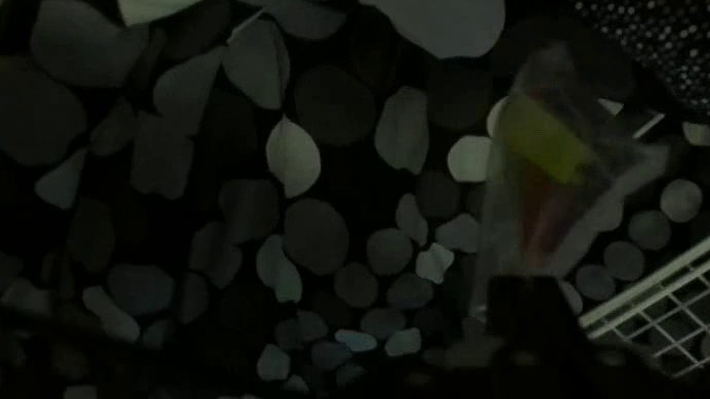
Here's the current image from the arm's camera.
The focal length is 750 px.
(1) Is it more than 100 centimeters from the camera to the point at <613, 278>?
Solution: no
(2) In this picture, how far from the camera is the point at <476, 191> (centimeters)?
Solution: about 71.5 centimeters
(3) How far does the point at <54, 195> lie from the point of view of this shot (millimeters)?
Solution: about 812 millimeters
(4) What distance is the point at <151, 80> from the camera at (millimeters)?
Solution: about 685 millimeters
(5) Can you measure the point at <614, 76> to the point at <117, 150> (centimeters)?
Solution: about 48.0 centimeters
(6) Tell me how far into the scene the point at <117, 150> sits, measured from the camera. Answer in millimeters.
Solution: about 767 millimeters
